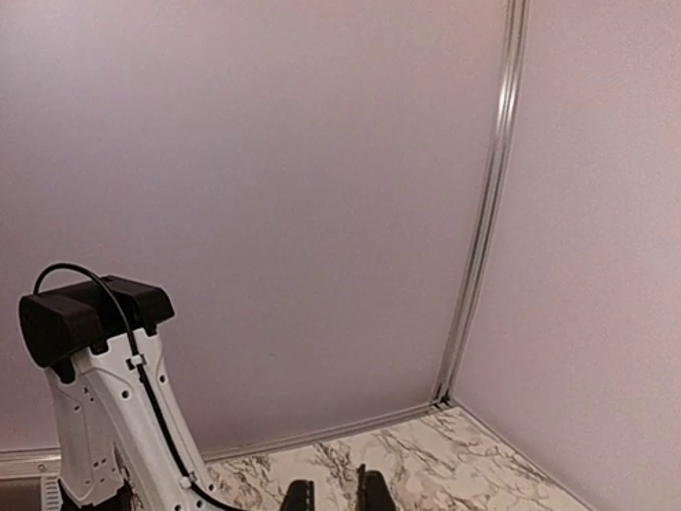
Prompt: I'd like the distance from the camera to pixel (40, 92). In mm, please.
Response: The camera is 496 mm from pixel (40, 92).

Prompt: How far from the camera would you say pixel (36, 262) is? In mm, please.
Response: That's 558 mm.

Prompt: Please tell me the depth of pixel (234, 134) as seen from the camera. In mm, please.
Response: Roughly 655 mm.

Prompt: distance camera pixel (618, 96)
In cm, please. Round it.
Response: It's roughly 69 cm from the lens.

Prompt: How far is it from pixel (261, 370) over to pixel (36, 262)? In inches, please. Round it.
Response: Just about 17 in.

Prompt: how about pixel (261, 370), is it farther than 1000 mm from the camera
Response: no

